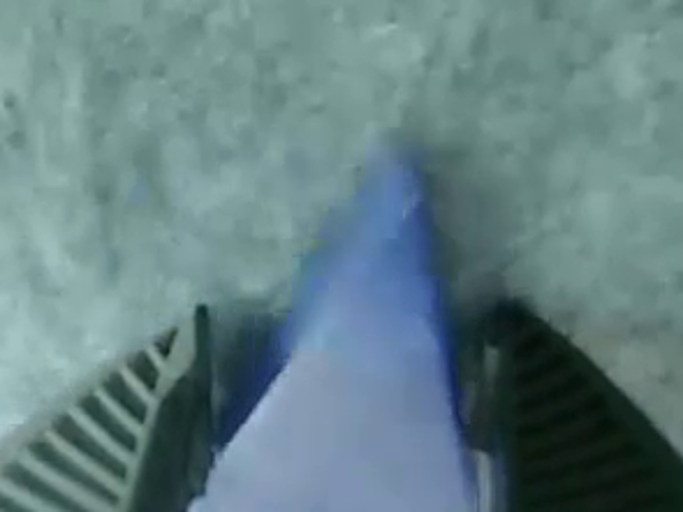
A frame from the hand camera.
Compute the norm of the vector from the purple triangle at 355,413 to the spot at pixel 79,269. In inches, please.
1.4
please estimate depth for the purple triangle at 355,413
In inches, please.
4.7
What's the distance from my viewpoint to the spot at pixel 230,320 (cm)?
12.5
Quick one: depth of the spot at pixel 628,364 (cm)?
12.6
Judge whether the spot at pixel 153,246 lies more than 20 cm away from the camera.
no
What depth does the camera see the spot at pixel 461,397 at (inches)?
4.9
